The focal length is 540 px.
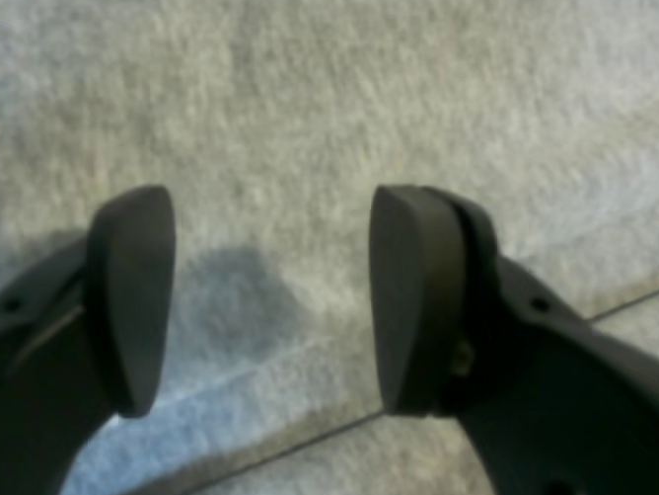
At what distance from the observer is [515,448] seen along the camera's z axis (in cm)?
8.2

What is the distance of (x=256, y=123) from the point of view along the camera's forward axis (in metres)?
0.14

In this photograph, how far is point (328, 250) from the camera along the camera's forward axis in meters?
0.14

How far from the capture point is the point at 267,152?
0.14 m

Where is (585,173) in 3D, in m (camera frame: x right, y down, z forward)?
(0.076, -0.022, 0.168)

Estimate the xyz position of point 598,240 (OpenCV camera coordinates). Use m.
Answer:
(0.083, -0.002, 0.174)

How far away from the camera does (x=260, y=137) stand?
5.35 inches

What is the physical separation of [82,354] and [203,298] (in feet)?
0.17

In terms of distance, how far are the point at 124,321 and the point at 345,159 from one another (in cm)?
7.9

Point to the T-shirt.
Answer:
[334, 70]

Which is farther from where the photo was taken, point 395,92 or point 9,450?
point 395,92

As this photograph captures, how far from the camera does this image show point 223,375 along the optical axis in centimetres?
13.0

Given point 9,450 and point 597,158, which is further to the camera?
point 597,158

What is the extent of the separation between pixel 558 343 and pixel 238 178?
8.6 centimetres

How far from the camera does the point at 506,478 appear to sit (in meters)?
0.08

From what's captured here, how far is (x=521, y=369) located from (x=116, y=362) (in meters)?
0.06

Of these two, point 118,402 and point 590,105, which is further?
point 590,105

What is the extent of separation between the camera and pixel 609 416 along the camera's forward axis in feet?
0.22
